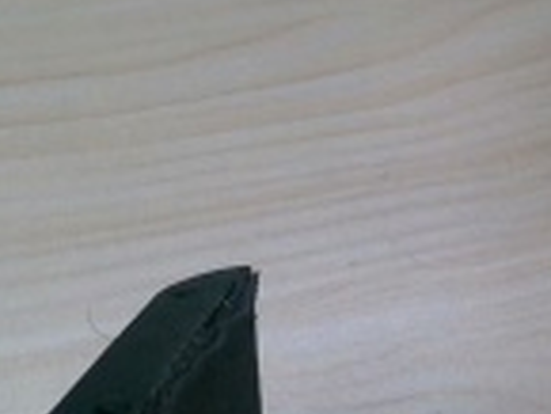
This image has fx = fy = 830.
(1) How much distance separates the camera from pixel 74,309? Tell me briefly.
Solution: Somewhere near 17.8 centimetres.
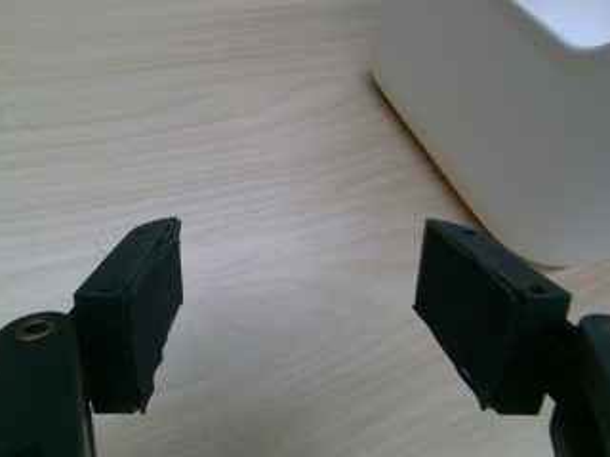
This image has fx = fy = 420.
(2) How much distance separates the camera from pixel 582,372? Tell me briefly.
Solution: Somewhere near 6.5 centimetres.
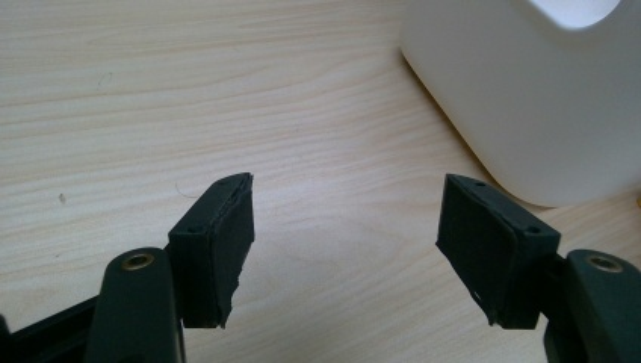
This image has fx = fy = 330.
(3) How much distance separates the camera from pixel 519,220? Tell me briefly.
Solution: Somewhere near 7.4 centimetres.
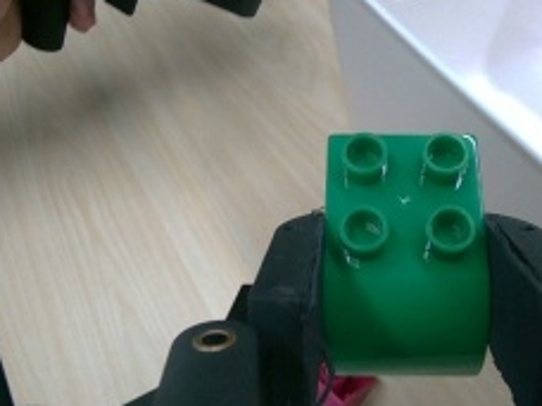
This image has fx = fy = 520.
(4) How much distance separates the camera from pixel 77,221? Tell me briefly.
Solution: Somewhere near 33.8 centimetres.
